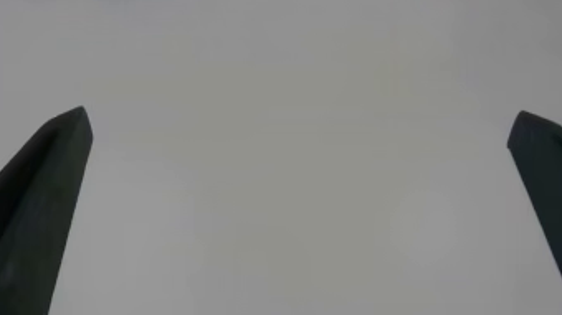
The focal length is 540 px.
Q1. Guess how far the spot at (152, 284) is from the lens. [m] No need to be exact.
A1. ~0.25 meters

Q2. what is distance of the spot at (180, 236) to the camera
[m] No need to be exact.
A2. ~0.27 meters

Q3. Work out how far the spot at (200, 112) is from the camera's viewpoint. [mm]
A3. ~331 millimeters

